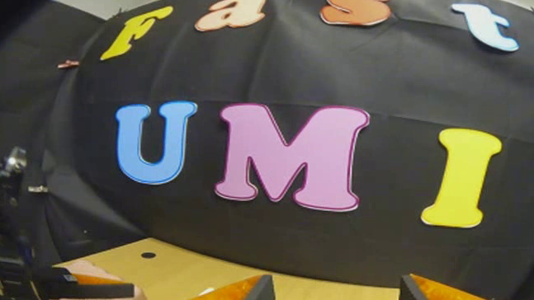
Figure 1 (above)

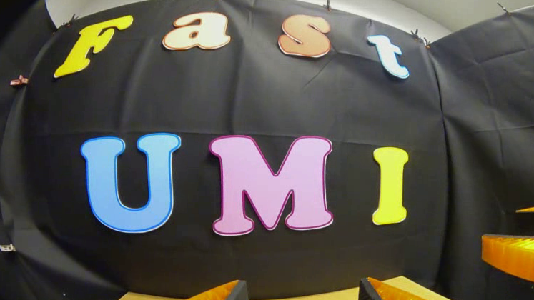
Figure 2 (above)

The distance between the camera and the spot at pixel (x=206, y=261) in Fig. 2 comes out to 61.8 cm.
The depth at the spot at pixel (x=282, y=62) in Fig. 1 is 60.7 cm.
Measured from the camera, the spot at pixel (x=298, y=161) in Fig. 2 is 69.8 cm away.
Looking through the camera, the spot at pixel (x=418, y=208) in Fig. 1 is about 49.4 cm away.
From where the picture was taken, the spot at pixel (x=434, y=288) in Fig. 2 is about 71.4 cm away.
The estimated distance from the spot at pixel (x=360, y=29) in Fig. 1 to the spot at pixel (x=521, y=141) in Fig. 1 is 54.3 cm.
